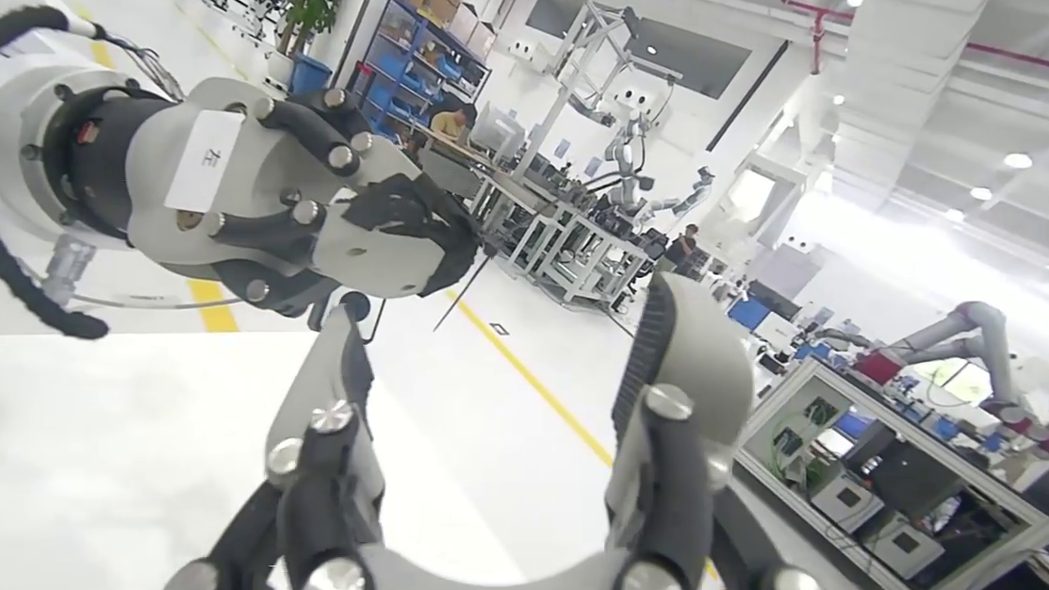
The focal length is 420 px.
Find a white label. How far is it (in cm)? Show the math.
Pixel: (216, 128)
Endpoints: (185, 211), (223, 111)
Span in pixels = sqrt((223 - 185)^2 + (211 - 111)^2) = 107 px
Physical span ≈ 3.8 cm
Distance from the camera = focal length * physical span / span in pixels = 420 * 3.8 / 107 = 14.9 cm
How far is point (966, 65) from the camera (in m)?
3.677
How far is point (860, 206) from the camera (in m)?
5.641
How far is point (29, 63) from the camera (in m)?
0.143
